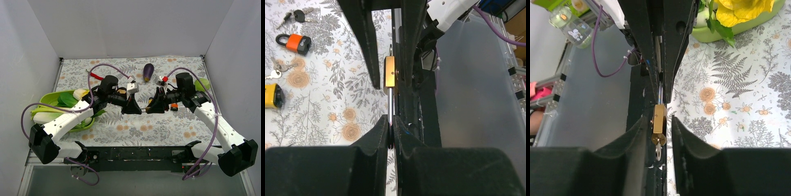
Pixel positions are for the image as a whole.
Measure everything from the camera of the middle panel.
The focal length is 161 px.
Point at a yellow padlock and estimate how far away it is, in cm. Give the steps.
Position in the image: (273, 95)
Edge pixels: (274, 83), (274, 108)
Span in the image = 108 − 83 = 25 px
True span ≈ 5.0 cm
Distance = focal length × true span ÷ span in the image = 161 × 5.0 ÷ 25 = 32.2 cm
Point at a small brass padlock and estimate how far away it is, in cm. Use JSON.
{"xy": [390, 72], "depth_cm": 12.7}
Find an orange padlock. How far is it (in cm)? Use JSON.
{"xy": [295, 43], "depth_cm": 36.9}
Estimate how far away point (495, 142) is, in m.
0.506
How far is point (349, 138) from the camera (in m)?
0.359
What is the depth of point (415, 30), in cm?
11.4
